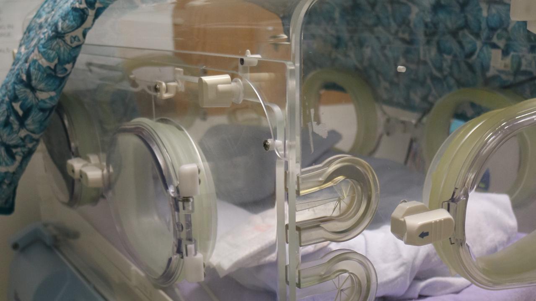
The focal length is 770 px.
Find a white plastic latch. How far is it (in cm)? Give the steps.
Location: (420, 223)
Edge pixels: (391, 220), (453, 228)
Size in the image = sqrt((453 - 391)^2 + (228 - 220)^2) = 63 px
True size: about 5.7 cm
Depth = focal length * true size / size in the image = 770 * 5.7 / 63 = 69.7 cm
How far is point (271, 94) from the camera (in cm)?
70.3
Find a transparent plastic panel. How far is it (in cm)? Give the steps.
Location: (141, 202)
Edge pixels: (124, 134), (159, 276)
Size in the image = sqrt((159 - 124)^2 + (276 - 134)^2) = 146 px
True size: about 17.9 cm
Depth = focal length * true size / size in the image = 770 * 17.9 / 146 = 94.4 cm
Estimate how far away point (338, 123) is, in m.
0.722
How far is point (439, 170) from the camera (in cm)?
73.5
